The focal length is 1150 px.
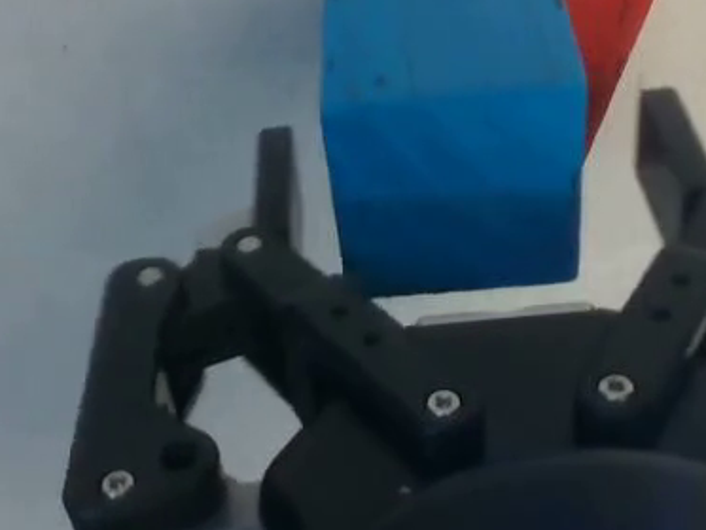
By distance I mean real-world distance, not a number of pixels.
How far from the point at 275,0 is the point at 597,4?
0.094 meters

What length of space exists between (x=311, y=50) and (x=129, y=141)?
0.063 meters

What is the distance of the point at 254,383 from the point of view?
407 mm

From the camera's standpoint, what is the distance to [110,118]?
1.099 ft

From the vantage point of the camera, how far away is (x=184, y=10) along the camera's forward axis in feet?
1.024

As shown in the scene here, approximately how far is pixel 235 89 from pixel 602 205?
11.6cm

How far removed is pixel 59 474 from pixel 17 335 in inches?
2.93

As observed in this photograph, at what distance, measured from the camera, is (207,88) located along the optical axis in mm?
328

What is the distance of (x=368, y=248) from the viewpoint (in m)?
0.216

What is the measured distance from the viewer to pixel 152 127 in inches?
13.28

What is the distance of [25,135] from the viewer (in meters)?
0.339

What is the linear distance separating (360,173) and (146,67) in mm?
137

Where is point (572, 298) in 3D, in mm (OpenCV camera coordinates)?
(72, 11, 377)

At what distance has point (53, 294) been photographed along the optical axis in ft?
1.249

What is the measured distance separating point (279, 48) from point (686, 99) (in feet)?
0.377

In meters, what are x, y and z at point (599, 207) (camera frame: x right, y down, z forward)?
(0.075, -0.018, 0.354)

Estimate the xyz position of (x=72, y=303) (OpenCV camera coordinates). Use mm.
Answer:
(-94, 13, 383)

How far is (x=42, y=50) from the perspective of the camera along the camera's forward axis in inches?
12.64
